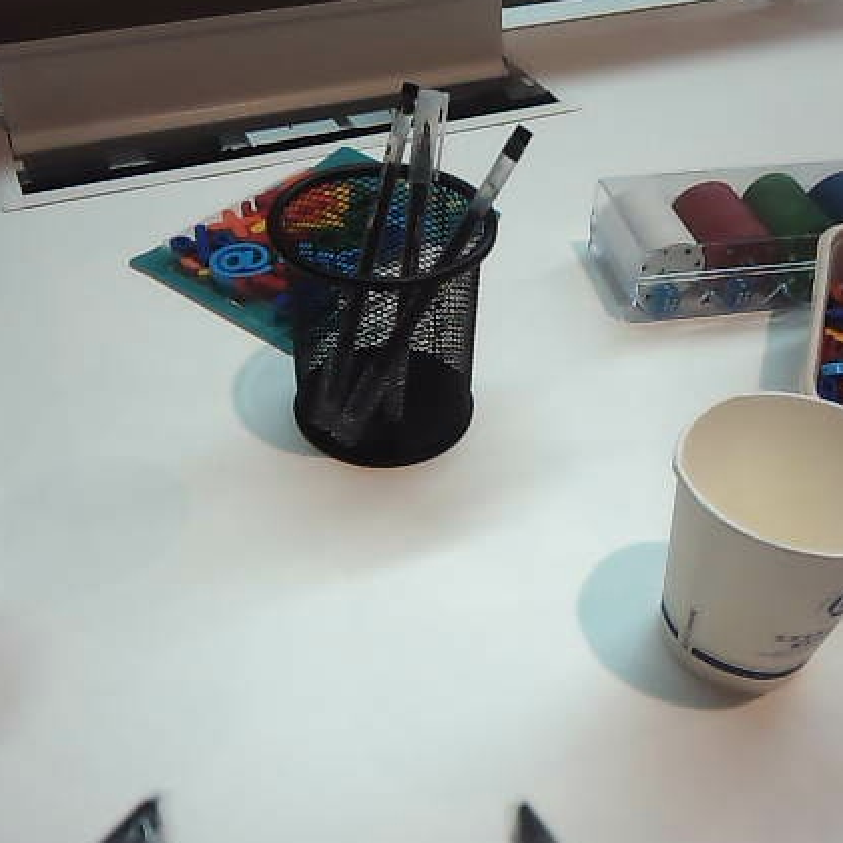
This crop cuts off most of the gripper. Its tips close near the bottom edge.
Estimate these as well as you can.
[INFO] the cup seen at (799, 492) left-right relation to gripper: right
[INFO] axial distance tip to the cup seen at (799, 492): 214 millimetres
[INFO] the pen container seen at (380, 332) depth from viewpoint: 349 millimetres
